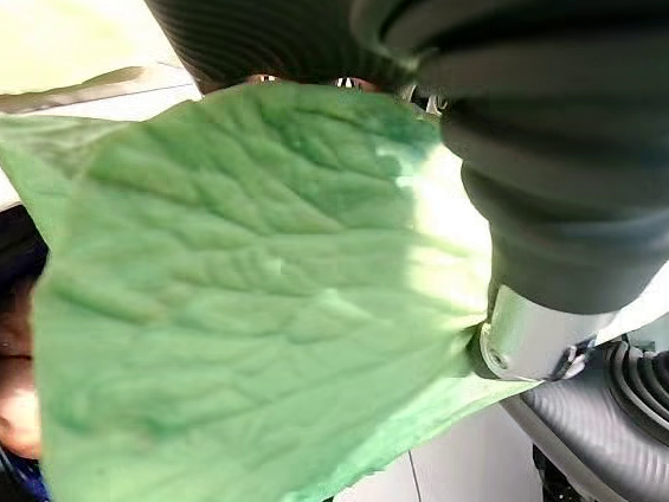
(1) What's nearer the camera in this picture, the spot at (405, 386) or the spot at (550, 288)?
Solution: the spot at (550, 288)
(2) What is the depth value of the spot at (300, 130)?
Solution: 9.5 centimeters
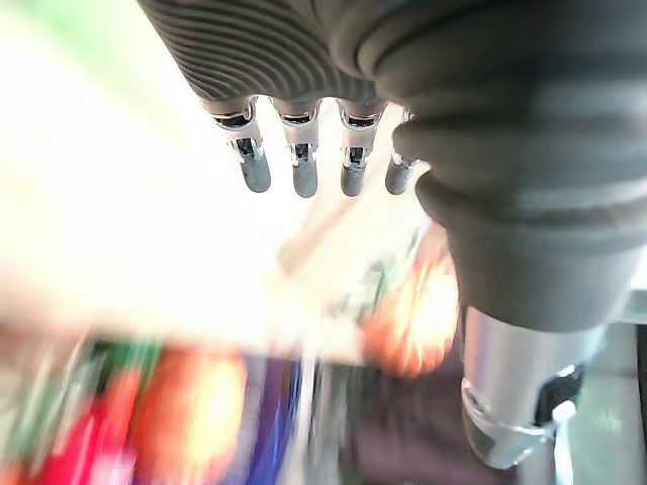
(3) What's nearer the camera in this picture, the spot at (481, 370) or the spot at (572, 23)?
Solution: the spot at (572, 23)
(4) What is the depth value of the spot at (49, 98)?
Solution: 19.5 centimeters
